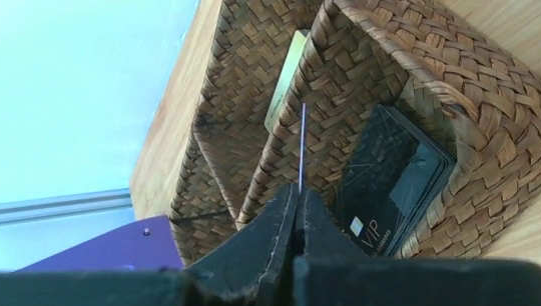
Operator: Depth reading at the surface at column 140, row 120, in inches? Just the number.
Robot: 27.1
Operator: Depth reading at the surface at column 511, row 0, in inches? Just the number.
Robot: 7.3
Operator: Depth reading at the surface at column 71, row 92, in inches? Just the number.
Robot: 23.0
Operator: Depth reading at the surface at column 165, row 96, in inches? Just the number.
Robot: 24.8
Operator: Depth reading at the surface at column 168, row 173, in inches? Just the number.
Robot: 25.2
